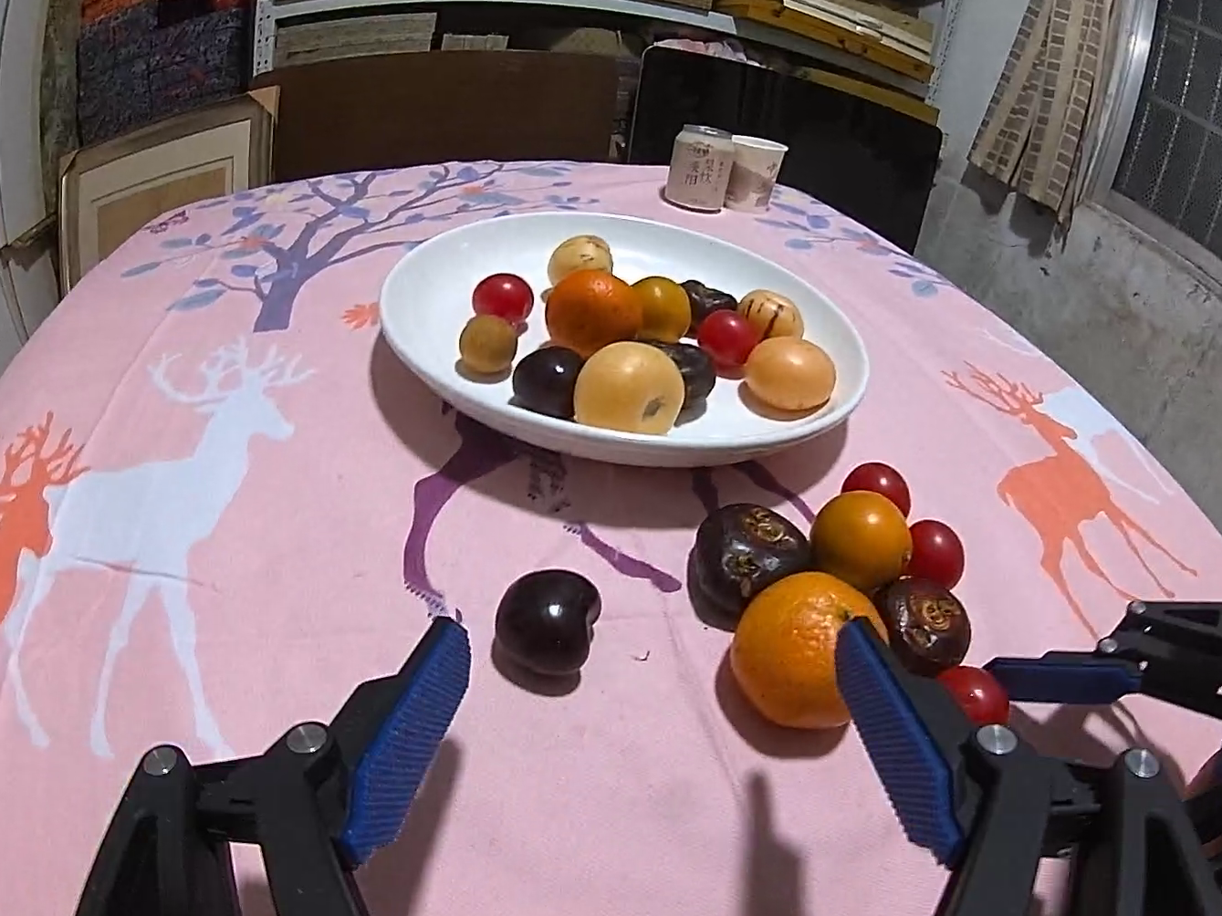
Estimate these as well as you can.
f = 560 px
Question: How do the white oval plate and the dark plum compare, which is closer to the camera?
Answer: The dark plum.

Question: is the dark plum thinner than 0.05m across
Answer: Yep.

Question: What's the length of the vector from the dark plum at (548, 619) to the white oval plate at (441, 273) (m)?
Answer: 0.230m.

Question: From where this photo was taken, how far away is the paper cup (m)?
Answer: 0.544m.

